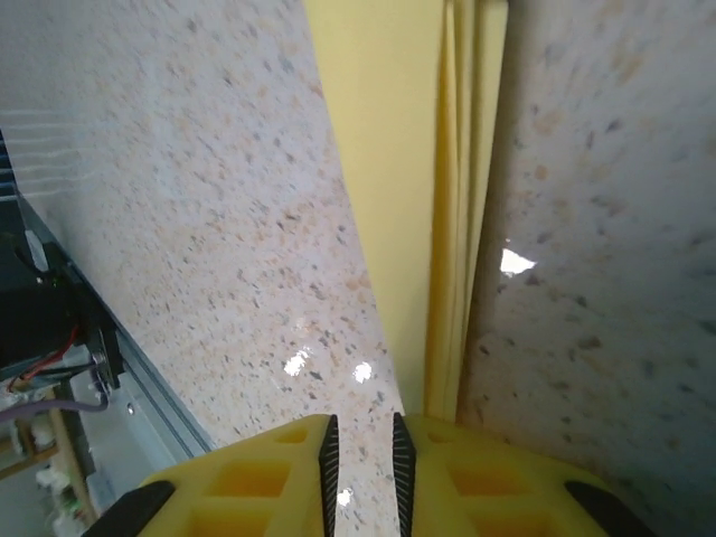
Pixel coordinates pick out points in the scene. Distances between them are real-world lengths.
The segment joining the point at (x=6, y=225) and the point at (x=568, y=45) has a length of thirty inches.
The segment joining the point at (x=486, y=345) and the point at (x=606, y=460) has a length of one inch.
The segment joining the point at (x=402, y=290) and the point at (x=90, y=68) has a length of nine inches.
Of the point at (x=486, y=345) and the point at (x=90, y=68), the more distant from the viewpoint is the point at (x=90, y=68).
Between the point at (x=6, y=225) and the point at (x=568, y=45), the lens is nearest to the point at (x=568, y=45).
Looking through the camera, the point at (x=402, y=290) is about three inches away.
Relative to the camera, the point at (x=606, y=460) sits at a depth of three inches.
